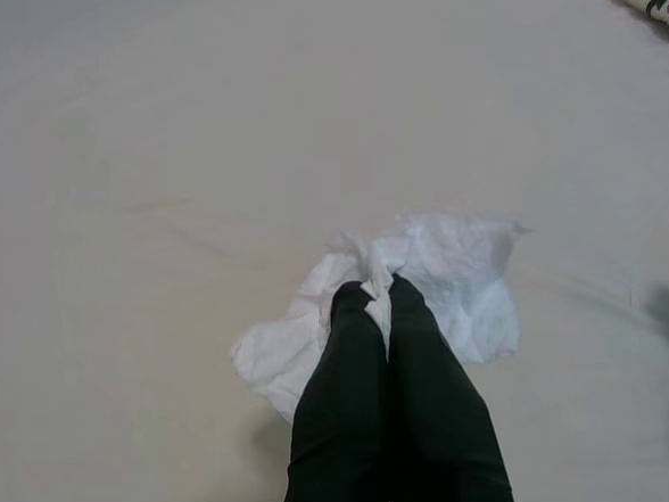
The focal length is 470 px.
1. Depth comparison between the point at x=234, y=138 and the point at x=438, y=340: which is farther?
point at x=234, y=138
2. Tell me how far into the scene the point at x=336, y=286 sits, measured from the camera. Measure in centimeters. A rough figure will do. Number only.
11
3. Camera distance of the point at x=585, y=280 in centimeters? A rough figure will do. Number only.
26
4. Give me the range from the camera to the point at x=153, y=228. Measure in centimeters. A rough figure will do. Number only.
30
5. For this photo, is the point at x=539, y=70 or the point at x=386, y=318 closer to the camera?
point at x=386, y=318
